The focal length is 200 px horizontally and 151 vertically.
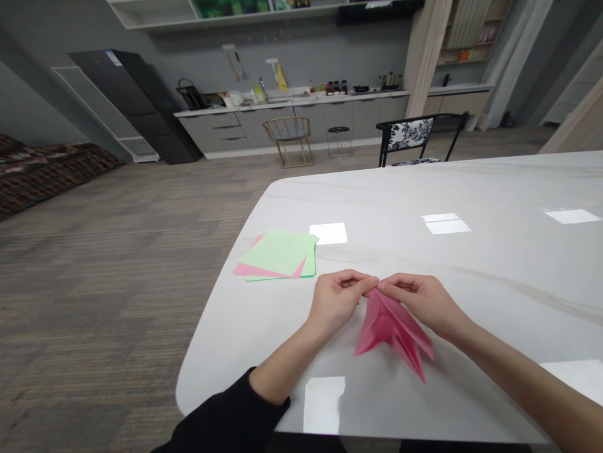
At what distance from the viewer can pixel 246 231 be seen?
59.5 centimetres

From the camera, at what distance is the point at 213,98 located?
3176 mm

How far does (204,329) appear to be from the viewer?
359 mm

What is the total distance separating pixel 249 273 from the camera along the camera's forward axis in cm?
44.8

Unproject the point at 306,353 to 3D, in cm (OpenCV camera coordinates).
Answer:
(0.7, 19.2, 22.6)

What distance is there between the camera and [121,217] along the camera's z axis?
2.32m

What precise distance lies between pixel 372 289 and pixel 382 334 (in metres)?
0.09

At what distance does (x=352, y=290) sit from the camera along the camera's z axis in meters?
0.25

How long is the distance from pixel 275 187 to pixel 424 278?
63.1 cm

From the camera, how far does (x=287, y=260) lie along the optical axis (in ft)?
1.50

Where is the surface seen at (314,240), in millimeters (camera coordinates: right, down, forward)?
(36, 47, 494)

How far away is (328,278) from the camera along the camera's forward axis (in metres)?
0.28

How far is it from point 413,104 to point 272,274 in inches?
137.10

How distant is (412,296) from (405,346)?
9.8 centimetres

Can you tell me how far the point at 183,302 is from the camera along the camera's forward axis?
48.26 inches

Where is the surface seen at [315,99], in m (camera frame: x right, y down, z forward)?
(0.211, -2.318, 2.772)
